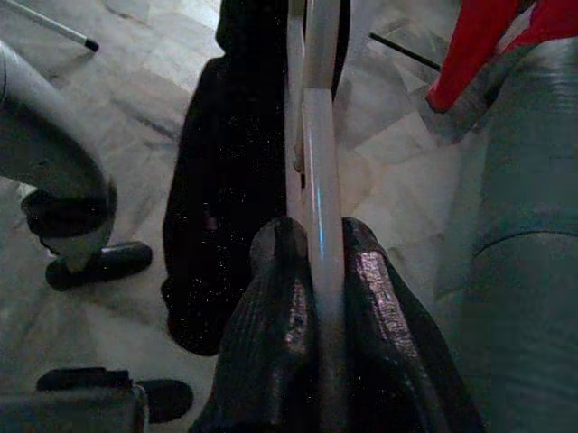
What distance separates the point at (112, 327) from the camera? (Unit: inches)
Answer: Roughly 26.0 inches.
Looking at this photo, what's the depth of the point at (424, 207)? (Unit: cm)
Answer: Roughly 93.6 centimeters.
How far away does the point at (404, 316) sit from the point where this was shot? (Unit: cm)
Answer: Roughly 6.1 centimeters.
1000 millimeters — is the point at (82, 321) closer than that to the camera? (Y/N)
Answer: Y.
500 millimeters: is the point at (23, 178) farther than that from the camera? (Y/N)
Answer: N.
